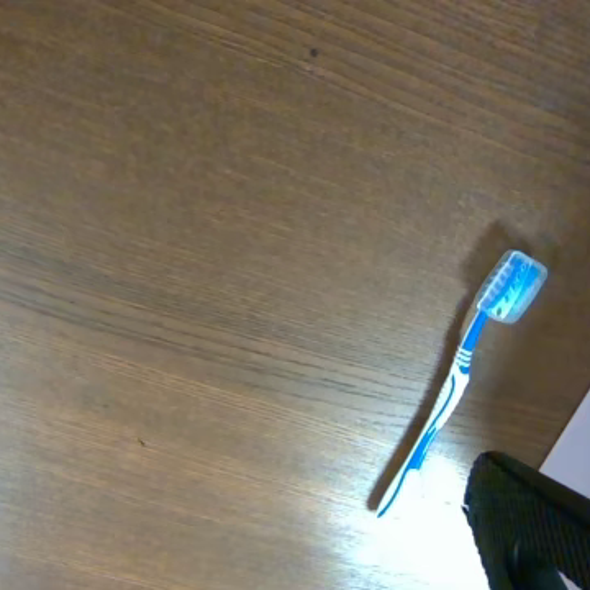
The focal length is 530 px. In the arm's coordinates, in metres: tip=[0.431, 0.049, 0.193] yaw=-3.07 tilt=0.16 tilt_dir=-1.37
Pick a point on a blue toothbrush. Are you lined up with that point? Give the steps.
Blue toothbrush: pixel (512, 284)
Where the gripper would land: (228, 247)
Gap right in the picture ≈ 0.150 m
Gap up in the picture ≈ -0.015 m
Picture right, in the arm's axes = (cos(yaw), sin(yaw)) = (cos(-3.07), sin(-3.07)) = (-0.997, -0.072)
Picture up, in the arm's axes = (-sin(yaw), cos(yaw)) = (0.072, -0.997)
Move = gap right × picture right + gap up × picture up = 0.150 × (-0.997, -0.072) + (-0.015) × (0.072, -0.997) = (-0.151, 0.004) m
Goal = tip + move = (0.431, 0.049) + (-0.151, 0.004) = (0.280, 0.053) m
Length of the move = √((-0.151)² + 0.004²) = 0.151 m
Lined up (within 0.02 m)? 0.151 ≥ 0.02, so no
